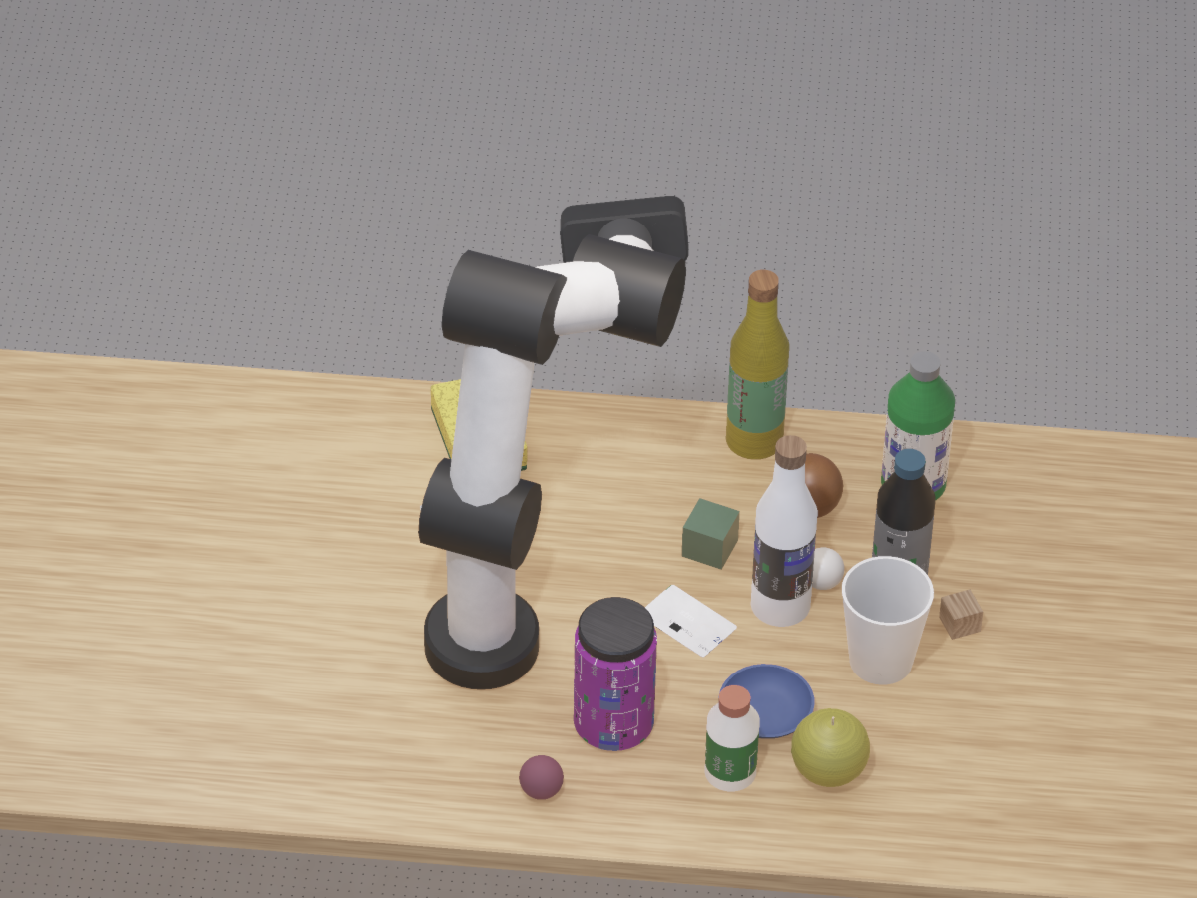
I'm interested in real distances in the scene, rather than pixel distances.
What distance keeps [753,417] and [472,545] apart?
17.17 inches

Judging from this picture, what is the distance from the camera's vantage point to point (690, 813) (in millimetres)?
4113

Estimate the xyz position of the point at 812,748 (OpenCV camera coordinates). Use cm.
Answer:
(20.5, 28.7, 409.3)

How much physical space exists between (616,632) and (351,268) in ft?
5.00

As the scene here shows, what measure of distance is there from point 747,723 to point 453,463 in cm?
37.4

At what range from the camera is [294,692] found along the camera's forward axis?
4.21m

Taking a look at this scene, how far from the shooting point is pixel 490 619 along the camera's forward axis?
417.1 centimetres

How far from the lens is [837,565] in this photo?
4.29 metres

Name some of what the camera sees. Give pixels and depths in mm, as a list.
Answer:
- bottle [758,373]: 4339 mm
- cup [885,617]: 4247 mm

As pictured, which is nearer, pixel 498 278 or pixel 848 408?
pixel 498 278

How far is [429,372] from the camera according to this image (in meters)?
5.38

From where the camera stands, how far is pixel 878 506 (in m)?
4.23

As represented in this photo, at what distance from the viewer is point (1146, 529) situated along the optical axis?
14.346 feet

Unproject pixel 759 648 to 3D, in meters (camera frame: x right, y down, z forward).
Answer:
(0.160, 0.198, 4.257)

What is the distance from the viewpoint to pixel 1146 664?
167.30 inches

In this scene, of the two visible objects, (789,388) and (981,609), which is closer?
(981,609)

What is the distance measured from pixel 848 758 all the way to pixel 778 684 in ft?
0.50
